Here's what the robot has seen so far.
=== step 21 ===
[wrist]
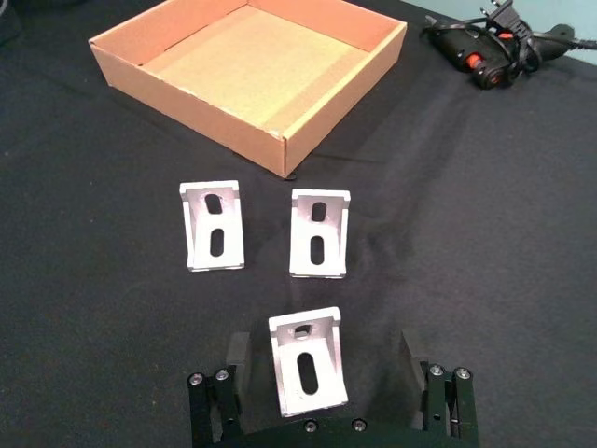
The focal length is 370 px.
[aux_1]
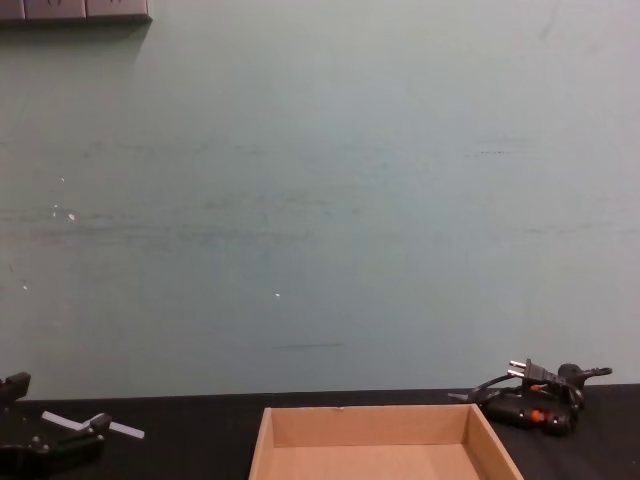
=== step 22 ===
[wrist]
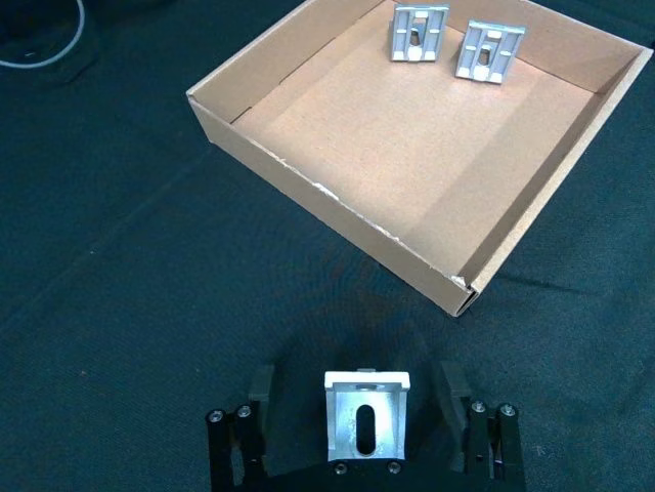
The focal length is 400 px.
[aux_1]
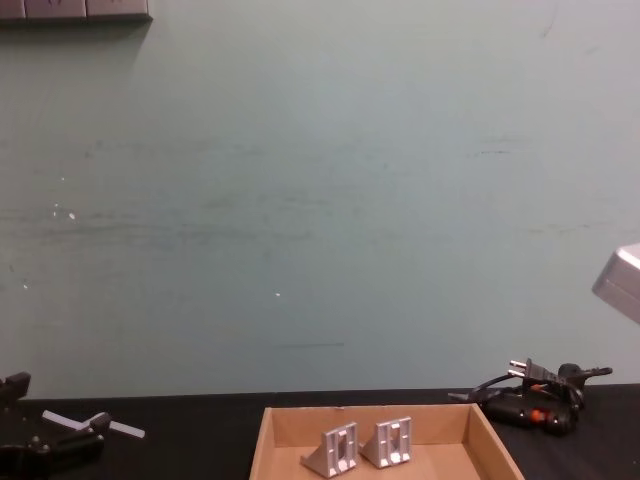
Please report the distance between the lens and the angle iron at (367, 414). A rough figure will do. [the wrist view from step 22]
20cm
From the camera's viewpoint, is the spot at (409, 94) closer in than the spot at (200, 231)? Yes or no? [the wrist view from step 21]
No
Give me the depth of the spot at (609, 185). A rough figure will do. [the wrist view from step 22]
25cm
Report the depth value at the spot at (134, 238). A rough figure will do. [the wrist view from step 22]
25cm
